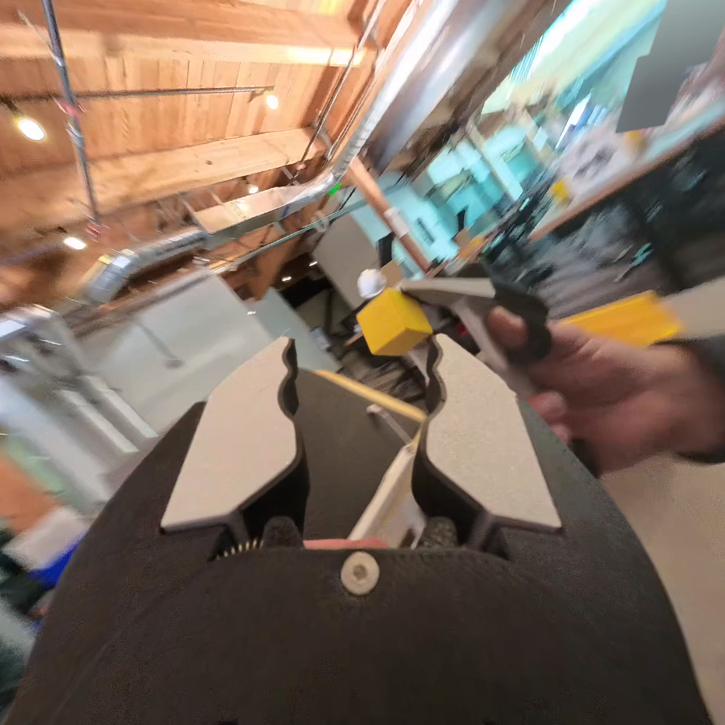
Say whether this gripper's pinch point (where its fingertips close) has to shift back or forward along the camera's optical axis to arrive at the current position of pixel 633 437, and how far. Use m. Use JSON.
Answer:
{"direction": "forward", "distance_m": 0.036}

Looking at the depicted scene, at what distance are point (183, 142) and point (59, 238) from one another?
152.4 centimetres

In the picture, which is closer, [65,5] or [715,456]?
[715,456]

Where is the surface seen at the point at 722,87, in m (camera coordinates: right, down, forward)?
(1.713, -1.309, 1.447)

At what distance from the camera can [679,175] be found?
2.036 meters

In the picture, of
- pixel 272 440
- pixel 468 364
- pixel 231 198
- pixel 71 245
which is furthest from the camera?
pixel 231 198

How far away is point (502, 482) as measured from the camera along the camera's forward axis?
6.7 cm

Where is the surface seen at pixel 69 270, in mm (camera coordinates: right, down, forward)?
(-3178, -994, 3301)

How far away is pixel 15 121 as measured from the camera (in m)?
2.063

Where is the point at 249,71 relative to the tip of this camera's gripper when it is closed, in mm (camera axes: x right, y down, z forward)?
(-1087, -2795, 2790)

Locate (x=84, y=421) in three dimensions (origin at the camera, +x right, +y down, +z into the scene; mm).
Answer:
(-3192, 682, 3486)

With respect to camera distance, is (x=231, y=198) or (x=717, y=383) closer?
(x=717, y=383)

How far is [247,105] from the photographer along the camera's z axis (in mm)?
3264

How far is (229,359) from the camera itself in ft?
15.241

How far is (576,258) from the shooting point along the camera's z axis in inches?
128.82

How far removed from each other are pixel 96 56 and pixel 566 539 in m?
2.912

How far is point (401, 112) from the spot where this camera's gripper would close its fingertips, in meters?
5.045

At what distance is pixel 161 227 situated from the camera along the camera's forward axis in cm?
393.1

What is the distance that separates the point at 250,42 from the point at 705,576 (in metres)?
3.495

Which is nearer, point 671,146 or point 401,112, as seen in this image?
point 671,146

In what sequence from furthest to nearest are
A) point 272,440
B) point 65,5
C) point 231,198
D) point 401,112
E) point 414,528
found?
point 231,198 → point 401,112 → point 65,5 → point 414,528 → point 272,440

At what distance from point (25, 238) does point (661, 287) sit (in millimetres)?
5067

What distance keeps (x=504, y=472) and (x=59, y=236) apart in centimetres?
431.5

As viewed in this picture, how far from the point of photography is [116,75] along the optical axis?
2.232 meters

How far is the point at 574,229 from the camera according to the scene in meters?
1.575

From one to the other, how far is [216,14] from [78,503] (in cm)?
442.7

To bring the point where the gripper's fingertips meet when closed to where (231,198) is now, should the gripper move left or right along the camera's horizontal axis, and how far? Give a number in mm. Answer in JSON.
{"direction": "left", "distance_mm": 1935}
